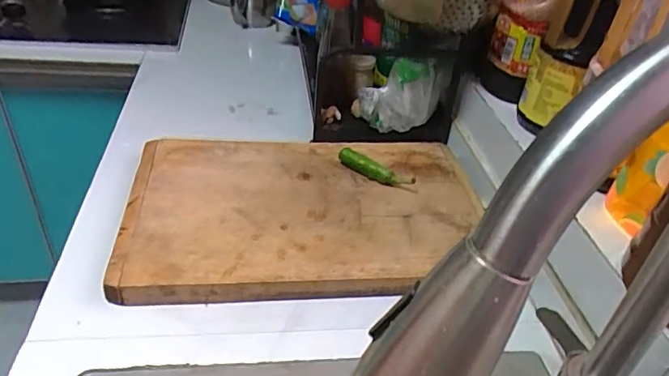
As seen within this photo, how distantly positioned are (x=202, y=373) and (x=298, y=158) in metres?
0.34

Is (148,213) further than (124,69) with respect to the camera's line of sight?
No

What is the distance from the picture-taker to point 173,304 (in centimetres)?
53.3

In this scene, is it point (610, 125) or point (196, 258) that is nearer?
point (610, 125)

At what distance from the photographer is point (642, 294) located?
13.13 inches

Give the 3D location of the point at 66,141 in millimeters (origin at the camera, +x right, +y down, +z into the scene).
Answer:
(-613, -106, 1148)

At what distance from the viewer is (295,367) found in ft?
1.60

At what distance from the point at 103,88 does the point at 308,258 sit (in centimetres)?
67.8

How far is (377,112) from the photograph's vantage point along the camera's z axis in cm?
80.3

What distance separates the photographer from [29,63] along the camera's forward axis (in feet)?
3.23

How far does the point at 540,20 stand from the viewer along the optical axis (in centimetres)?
71.1

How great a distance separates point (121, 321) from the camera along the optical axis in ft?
1.71

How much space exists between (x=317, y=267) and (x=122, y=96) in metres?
0.69

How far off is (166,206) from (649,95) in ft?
1.79

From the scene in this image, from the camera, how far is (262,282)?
536 mm

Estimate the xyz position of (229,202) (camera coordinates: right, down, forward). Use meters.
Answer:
(-0.131, 0.018, 0.628)

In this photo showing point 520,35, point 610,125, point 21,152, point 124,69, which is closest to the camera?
point 610,125

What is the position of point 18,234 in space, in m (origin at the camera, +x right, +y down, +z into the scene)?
(-0.822, 0.121, 1.306)

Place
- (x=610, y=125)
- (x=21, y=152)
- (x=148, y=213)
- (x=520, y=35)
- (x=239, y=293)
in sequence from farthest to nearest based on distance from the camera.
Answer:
(x=21, y=152) → (x=520, y=35) → (x=148, y=213) → (x=239, y=293) → (x=610, y=125)

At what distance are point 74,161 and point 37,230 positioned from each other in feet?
0.86

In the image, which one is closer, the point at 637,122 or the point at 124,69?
the point at 637,122

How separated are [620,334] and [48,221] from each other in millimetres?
1333

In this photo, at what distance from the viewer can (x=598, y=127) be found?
0.17m
